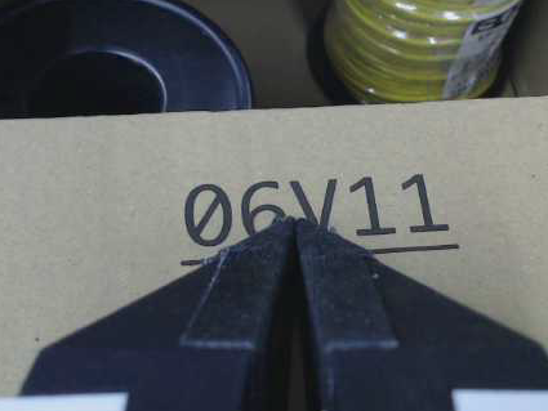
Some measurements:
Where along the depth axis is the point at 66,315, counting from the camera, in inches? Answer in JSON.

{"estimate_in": 6.2}

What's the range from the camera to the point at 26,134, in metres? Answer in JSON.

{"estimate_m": 0.179}

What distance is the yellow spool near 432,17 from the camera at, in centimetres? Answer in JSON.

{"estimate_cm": 28.7}

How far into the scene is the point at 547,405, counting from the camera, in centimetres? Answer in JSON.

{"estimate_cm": 8.1}

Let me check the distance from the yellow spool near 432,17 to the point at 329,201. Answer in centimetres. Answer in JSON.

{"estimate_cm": 13.8}

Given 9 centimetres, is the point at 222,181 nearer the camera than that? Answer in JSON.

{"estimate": false}

